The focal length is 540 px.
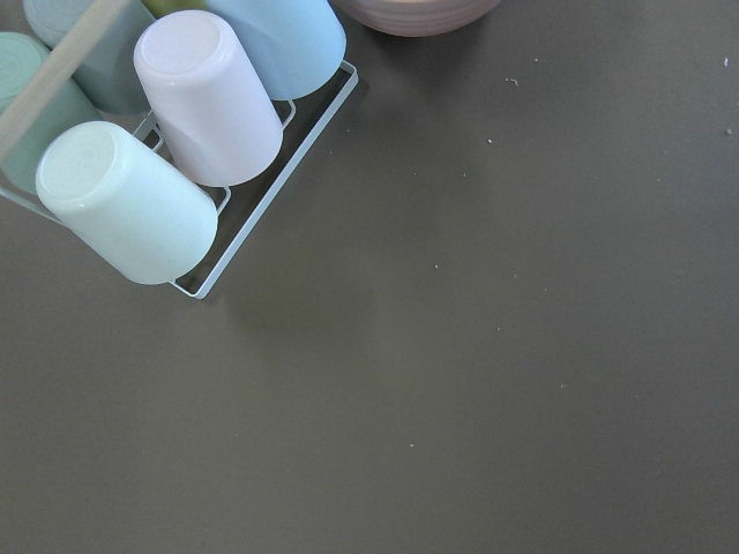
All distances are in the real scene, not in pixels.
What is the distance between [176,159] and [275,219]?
10.9 centimetres

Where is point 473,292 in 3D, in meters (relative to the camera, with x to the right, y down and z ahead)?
(0.079, 0.010, 0.409)

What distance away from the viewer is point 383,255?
423 mm

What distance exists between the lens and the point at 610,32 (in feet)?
1.438

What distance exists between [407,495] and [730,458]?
0.225 metres

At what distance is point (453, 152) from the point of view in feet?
1.421

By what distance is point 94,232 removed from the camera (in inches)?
11.57

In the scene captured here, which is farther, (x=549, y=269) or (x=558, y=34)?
(x=558, y=34)

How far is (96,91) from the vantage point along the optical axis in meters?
0.352

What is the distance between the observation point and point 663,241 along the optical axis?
0.401 meters

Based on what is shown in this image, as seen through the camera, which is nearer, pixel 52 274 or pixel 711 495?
pixel 711 495

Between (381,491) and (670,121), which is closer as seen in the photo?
(381,491)

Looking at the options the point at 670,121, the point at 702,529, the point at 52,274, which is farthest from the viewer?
the point at 52,274

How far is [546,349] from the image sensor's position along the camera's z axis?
0.395 m

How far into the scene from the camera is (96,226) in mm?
290

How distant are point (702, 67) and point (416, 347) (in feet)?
1.044

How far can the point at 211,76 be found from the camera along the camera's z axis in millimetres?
290

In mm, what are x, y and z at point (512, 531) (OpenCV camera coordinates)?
(99, 175, 374)

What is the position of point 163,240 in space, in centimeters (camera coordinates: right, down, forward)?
(-12.2, -2.3, 31.6)

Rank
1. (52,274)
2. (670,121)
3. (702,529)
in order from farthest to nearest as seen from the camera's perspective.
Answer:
(52,274) → (670,121) → (702,529)

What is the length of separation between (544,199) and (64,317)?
0.399m

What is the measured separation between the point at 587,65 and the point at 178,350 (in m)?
0.400

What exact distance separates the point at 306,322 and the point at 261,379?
0.055 metres
